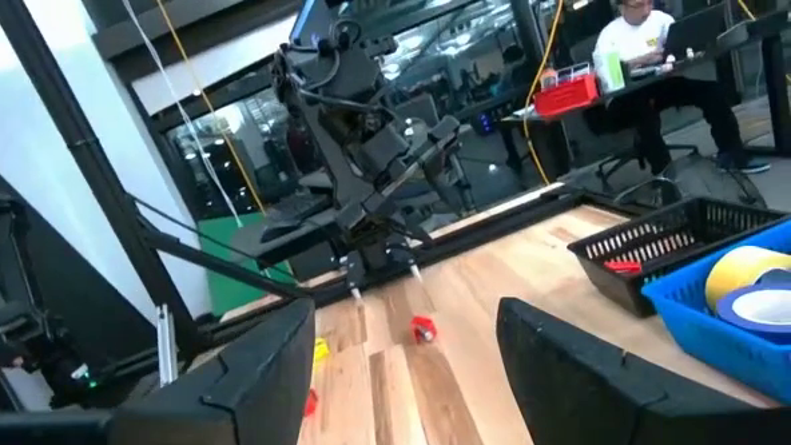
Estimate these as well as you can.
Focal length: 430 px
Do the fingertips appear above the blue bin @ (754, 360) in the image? yes
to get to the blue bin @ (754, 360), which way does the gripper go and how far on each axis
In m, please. right by 0.233 m, down by 0.110 m, forward by 0.134 m
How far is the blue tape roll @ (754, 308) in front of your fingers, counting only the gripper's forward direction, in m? 0.161 m
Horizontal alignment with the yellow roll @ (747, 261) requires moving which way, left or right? right
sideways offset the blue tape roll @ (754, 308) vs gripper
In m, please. right by 0.249 m
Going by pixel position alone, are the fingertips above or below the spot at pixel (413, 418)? above
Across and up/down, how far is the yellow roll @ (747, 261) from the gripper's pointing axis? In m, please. right by 0.275 m, down by 0.071 m
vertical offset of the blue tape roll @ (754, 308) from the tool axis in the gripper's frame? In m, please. down by 0.088 m
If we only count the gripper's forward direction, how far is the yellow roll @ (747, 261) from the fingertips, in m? 0.204 m
